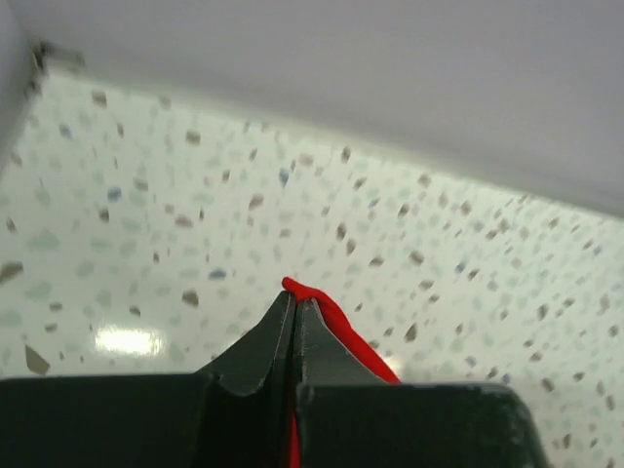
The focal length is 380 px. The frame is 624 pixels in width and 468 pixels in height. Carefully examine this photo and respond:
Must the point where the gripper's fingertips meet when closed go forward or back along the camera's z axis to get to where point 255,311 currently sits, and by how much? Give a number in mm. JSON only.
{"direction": "forward", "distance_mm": 279}

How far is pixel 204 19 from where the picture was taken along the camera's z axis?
39.7cm

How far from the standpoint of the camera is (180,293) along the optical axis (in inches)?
16.08

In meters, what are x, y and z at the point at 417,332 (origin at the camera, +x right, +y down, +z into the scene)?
(0.126, 0.122, 0.482)

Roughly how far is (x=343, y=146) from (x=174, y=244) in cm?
26.9

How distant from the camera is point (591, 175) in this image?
24.59 inches

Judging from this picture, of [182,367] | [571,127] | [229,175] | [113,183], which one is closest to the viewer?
[182,367]

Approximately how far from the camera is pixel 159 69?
1.540 feet

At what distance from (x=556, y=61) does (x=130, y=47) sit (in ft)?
1.587

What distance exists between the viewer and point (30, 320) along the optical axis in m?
0.358

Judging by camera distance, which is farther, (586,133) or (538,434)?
(586,133)

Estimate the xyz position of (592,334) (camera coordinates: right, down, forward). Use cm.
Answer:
(41.9, 14.9, 57.4)

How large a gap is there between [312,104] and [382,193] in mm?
155

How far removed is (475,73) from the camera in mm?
439

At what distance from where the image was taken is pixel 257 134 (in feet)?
1.664

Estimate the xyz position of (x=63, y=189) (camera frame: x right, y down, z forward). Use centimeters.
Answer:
(-27.5, -5.1, 40.6)

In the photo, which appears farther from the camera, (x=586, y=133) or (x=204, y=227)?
(x=586, y=133)

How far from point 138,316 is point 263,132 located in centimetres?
27.8

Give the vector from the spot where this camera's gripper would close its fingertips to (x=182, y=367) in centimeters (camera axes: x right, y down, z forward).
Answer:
(-13.0, 10.8, 23.7)

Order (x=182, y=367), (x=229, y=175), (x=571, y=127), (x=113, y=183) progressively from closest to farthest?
(x=182, y=367), (x=113, y=183), (x=229, y=175), (x=571, y=127)

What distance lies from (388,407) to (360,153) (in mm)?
539

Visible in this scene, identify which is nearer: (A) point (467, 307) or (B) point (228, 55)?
(B) point (228, 55)

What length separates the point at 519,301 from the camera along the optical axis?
0.551m

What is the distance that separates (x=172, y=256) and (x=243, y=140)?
0.179 metres

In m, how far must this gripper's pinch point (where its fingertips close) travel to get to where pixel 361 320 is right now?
0.330

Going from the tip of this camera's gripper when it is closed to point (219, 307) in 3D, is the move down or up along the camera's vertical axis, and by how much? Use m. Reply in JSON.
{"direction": "down", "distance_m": 0.053}

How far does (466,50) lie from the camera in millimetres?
409
